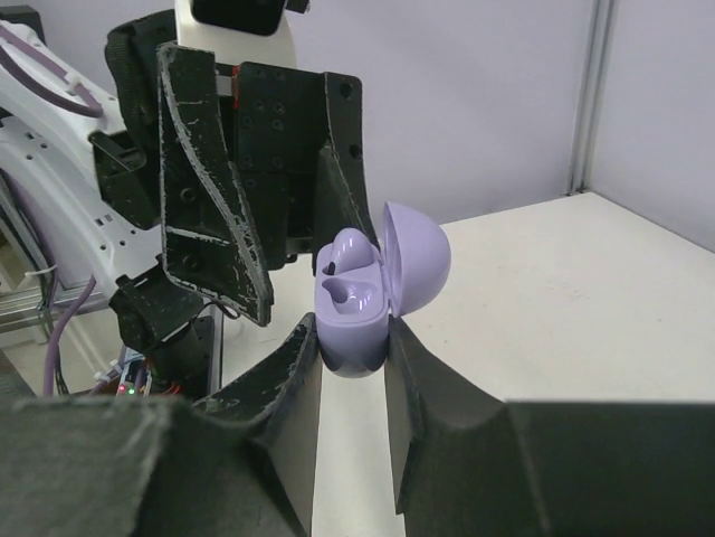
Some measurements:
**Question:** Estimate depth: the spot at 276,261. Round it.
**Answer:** about 23 cm

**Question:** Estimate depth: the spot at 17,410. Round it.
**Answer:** about 3 cm

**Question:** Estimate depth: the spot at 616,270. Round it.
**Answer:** about 62 cm

